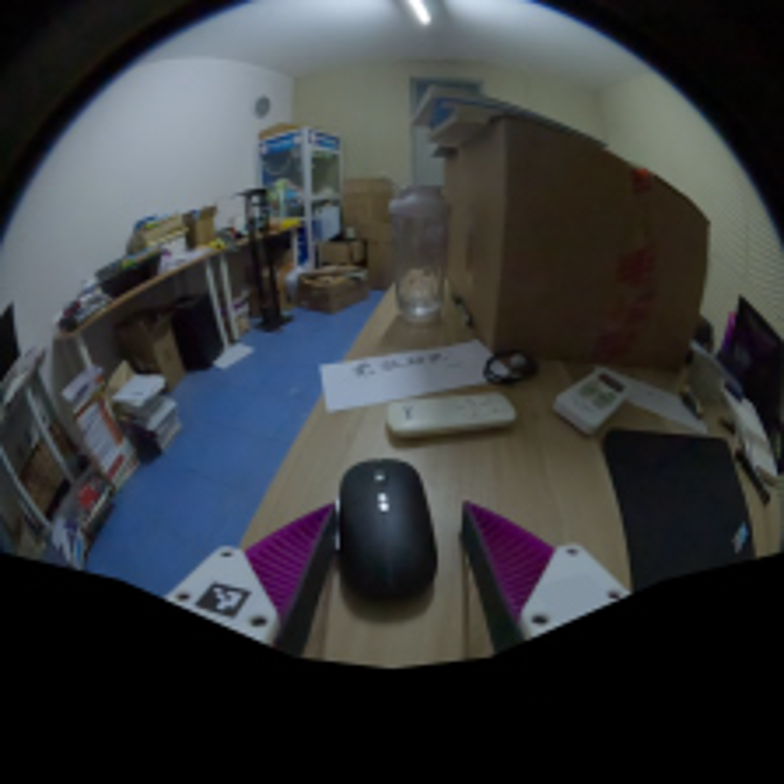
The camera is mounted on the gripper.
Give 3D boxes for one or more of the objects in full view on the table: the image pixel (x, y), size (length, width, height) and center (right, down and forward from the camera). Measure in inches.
black computer mouse: [386, 530]; [3.2, 2.1, 1.6]; [-0.1, 3.3, 6.6] in

